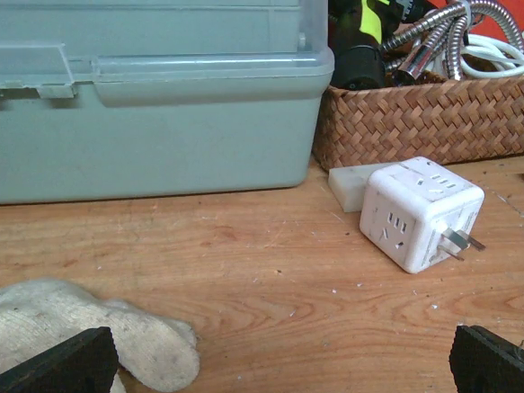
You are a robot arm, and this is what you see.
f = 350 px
- Should the gripper go up or down in the onboard camera view so it's aimed squarely at the woven basket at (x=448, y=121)?
- The gripper should go up.
- How distant is the white plug adapter at (x=421, y=209) from the gripper fingertips? Round it.
- I estimate 15 centimetres.
- Is the woven basket on the left or right of the gripper as seen in the photo?
- Right, that's it.
- How far ahead of the fingertips is the woven basket, measured along the gripper's pointing direction? Round it.
- 26 centimetres along the approach axis.
